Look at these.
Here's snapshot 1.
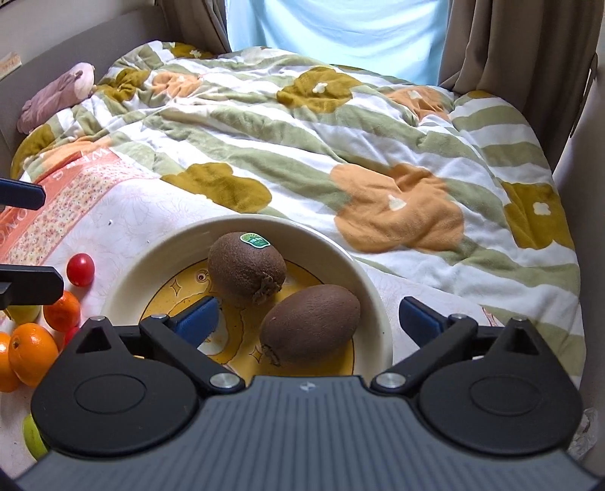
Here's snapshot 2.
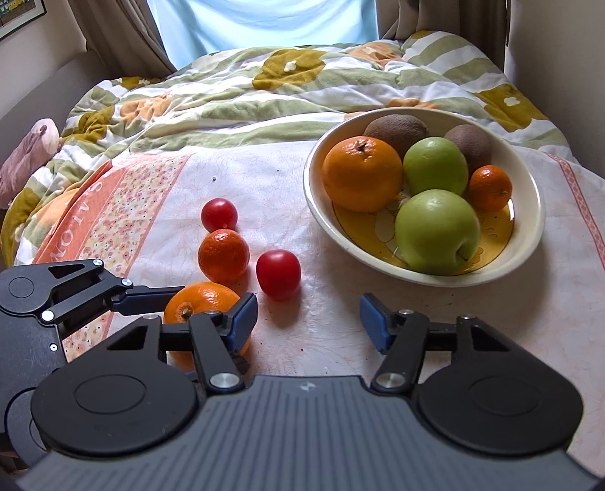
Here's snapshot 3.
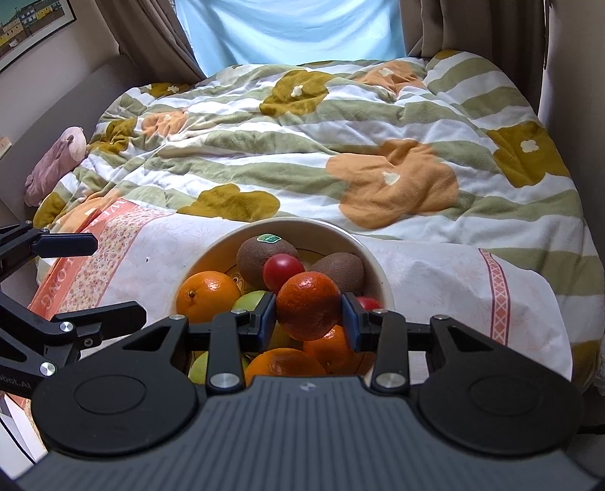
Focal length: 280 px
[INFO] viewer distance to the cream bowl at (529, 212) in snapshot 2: 16.9 centimeters
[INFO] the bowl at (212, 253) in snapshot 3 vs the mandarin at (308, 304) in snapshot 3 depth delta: 13.9 centimeters
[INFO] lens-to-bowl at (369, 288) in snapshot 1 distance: 17.7 centimeters
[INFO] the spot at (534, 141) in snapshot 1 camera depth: 59.0 centimeters
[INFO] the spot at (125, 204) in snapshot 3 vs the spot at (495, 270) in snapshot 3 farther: The spot at (125, 204) in snapshot 3
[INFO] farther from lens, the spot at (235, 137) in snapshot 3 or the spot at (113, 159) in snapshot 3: The spot at (113, 159) in snapshot 3
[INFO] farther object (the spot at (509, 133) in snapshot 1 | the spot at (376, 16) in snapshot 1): The spot at (376, 16) in snapshot 1
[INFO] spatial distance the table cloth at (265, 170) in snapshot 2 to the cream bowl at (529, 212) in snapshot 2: 24.9 centimeters
